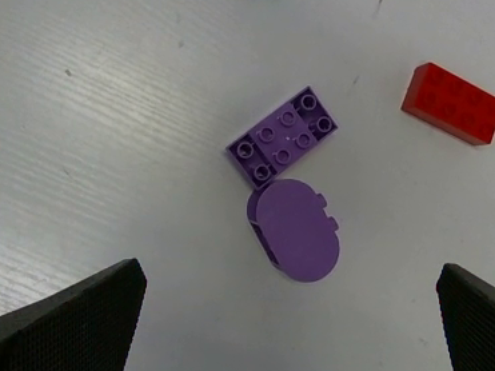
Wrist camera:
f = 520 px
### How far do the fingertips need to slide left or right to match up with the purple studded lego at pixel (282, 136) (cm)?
1.2 centimeters left.

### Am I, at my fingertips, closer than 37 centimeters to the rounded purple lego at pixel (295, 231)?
yes

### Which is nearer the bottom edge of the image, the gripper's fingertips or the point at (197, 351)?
The point at (197, 351) is closer to the bottom edge than the gripper's fingertips.

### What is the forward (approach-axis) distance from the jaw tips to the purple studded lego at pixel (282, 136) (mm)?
Around 146 millimeters to go.

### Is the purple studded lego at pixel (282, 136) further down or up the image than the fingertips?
In the image, the purple studded lego at pixel (282, 136) appears further up.

